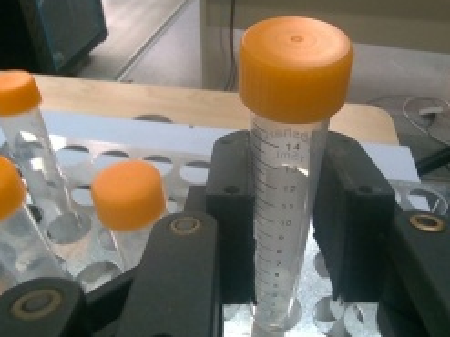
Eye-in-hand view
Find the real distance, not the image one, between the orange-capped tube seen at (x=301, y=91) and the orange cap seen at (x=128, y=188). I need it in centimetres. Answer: 6.7cm
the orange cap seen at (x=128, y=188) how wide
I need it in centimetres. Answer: 1.9cm
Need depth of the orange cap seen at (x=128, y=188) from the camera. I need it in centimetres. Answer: 11.5cm
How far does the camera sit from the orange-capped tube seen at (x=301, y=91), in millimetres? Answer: 69mm
